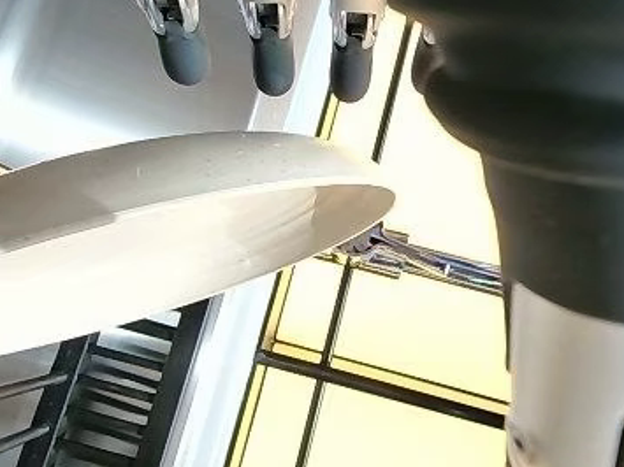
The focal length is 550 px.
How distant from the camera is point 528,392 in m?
0.08

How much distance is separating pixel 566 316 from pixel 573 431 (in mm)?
21

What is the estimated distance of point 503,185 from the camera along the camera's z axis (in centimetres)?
6.9

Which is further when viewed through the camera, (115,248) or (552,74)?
(115,248)

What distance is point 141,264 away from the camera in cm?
30.6

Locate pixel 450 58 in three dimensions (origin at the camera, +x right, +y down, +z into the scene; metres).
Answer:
(0.017, -0.021, 0.064)

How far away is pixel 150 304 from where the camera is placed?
1.096ft

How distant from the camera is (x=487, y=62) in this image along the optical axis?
0.06 m

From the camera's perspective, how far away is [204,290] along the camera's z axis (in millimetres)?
347

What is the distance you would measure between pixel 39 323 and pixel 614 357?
0.947 ft

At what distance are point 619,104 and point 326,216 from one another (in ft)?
0.81

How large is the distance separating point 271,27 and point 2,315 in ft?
0.64

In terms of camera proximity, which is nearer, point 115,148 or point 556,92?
point 556,92

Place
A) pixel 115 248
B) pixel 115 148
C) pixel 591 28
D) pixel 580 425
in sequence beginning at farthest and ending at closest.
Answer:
pixel 115 248
pixel 115 148
pixel 580 425
pixel 591 28

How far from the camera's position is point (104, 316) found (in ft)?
1.05

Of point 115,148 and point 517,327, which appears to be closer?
point 517,327

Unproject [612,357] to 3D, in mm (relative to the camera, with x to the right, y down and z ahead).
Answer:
(38, 16, 71)

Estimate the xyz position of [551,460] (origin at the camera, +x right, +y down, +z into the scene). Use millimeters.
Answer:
(37, 35, 87)

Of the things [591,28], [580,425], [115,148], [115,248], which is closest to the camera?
[591,28]

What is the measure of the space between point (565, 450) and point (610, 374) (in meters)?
0.02

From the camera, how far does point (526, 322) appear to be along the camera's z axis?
0.257 ft

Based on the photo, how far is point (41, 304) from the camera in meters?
0.29
